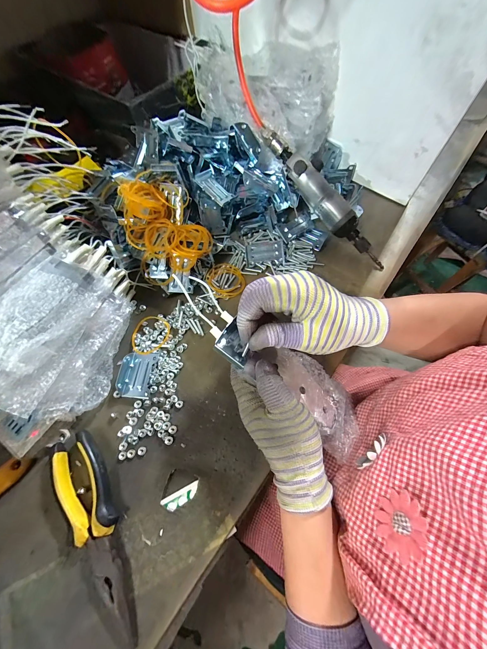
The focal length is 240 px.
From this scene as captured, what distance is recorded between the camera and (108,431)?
0.939ft

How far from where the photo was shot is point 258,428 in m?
0.214

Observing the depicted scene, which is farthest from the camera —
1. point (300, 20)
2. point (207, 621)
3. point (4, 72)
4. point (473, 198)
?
point (473, 198)

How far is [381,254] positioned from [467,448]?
0.321 metres

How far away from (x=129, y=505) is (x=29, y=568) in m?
0.104

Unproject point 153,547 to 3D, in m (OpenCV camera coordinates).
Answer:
(-0.089, 0.225, 0.233)

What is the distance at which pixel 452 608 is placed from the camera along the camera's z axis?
120mm

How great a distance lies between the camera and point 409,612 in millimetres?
132

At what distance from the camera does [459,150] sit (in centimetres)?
49.7

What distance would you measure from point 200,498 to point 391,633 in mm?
177

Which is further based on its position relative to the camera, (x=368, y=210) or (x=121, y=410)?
(x=368, y=210)

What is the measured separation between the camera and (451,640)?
11.5cm

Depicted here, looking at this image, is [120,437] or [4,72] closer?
[120,437]

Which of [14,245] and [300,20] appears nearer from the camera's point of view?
[14,245]

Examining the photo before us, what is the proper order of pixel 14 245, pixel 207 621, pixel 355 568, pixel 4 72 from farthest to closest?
pixel 207 621 → pixel 4 72 → pixel 14 245 → pixel 355 568

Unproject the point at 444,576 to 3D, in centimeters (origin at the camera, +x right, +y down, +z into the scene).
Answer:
(11.6, 14.6, 12.8)

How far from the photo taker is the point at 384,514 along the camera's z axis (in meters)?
0.168

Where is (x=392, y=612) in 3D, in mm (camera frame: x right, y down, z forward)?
(91, 175, 134)

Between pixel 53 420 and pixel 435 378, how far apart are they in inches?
15.55

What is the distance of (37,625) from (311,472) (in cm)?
28.2

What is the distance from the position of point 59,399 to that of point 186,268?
0.220 meters

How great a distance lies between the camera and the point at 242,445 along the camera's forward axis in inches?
10.73

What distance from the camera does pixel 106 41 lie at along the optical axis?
1.495 feet
